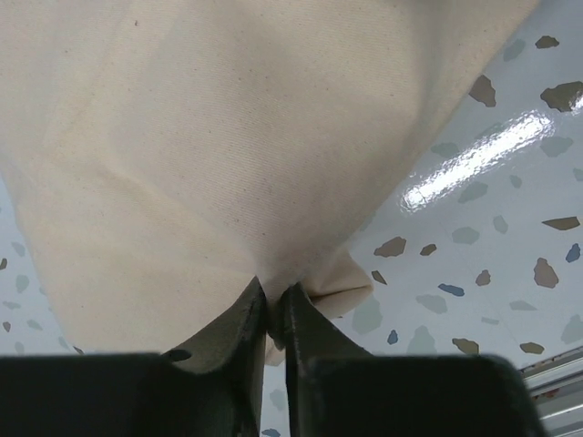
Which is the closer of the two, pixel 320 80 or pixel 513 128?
pixel 320 80

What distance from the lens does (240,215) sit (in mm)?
128

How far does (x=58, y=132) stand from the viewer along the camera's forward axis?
167 mm

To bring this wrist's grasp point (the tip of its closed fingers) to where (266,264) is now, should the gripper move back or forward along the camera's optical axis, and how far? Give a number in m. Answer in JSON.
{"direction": "back", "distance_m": 0.023}

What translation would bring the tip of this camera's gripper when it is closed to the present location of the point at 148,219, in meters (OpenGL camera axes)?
(-0.061, 0.025, -0.017)

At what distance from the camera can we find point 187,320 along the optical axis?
17.9 cm

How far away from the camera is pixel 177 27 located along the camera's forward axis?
0.134m

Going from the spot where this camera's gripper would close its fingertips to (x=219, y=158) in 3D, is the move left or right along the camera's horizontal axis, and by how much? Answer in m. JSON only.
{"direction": "left", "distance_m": 0.020}

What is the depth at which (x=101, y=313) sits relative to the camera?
0.648 feet

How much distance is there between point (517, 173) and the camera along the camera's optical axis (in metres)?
0.198

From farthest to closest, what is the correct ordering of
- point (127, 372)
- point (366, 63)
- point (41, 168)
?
point (41, 168)
point (366, 63)
point (127, 372)

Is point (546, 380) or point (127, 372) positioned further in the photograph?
point (546, 380)

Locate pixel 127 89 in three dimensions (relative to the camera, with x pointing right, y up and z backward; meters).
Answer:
(-0.071, 0.055, -0.148)

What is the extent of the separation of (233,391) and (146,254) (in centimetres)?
12.4

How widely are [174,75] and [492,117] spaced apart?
0.164 meters

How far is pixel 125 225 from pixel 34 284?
0.196m

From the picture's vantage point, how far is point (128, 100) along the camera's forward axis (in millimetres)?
148

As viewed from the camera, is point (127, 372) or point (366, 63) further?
point (366, 63)

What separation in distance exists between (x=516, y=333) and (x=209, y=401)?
237mm

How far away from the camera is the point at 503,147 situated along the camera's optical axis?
0.195 metres

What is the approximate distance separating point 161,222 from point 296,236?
0.236 ft

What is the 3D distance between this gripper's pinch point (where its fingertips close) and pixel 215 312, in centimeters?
4.4

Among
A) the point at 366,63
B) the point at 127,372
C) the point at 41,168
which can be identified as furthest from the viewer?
the point at 41,168

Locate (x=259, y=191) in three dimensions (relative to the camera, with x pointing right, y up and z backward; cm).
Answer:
(-1.3, 1.0, -12.4)

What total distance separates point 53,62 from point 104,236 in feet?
0.277

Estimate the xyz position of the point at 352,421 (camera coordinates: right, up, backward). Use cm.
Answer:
(0.5, -1.8, -3.1)

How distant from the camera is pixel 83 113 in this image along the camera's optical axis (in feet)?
0.528
